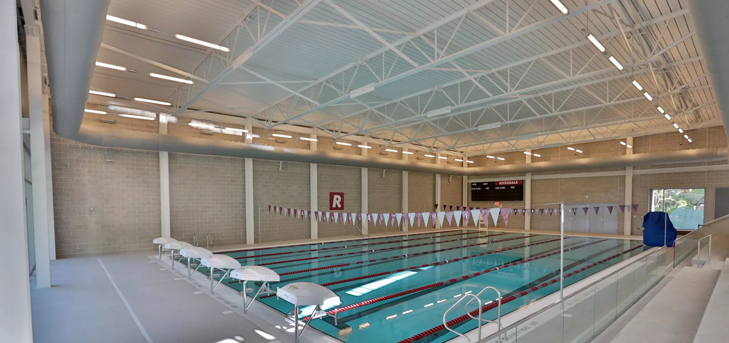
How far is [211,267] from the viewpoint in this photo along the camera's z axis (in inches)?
231

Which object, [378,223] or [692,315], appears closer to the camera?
[692,315]

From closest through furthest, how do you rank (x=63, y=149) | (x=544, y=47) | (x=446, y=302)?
(x=446, y=302)
(x=544, y=47)
(x=63, y=149)

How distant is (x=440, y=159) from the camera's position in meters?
21.1

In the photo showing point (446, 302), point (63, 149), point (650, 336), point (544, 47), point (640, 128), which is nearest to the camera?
point (650, 336)

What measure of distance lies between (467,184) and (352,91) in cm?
1559

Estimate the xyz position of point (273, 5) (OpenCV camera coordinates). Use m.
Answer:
(-1.60, -2.93, 5.98)

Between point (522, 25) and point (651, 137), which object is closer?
point (522, 25)

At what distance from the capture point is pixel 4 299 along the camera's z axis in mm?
1385

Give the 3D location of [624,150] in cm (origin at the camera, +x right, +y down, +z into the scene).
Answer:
(1233, -100, 1609)

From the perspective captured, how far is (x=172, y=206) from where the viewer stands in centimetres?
1134

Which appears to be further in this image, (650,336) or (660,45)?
(660,45)

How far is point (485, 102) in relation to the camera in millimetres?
11055

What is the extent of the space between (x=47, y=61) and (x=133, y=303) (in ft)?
11.9

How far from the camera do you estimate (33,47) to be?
5.93 meters

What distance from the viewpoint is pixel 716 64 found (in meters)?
3.39

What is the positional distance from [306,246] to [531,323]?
10.4m

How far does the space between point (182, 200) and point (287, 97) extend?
5089 mm

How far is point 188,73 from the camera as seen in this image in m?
8.27

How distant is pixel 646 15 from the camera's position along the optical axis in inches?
237

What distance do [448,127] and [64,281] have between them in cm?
1371

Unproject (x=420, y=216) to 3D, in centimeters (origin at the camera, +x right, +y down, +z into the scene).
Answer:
(328, 266, 1995)

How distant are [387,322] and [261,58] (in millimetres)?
6389
